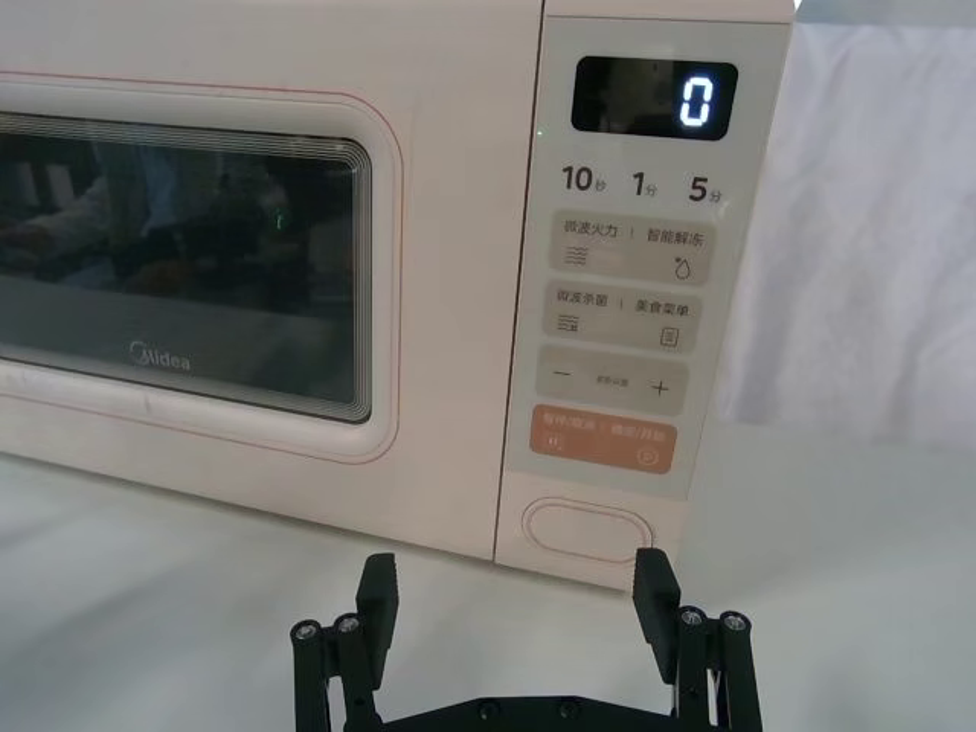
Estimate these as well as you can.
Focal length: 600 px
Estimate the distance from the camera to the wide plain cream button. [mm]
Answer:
roughly 262 millimetres
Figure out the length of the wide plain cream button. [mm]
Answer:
roughly 56 millimetres
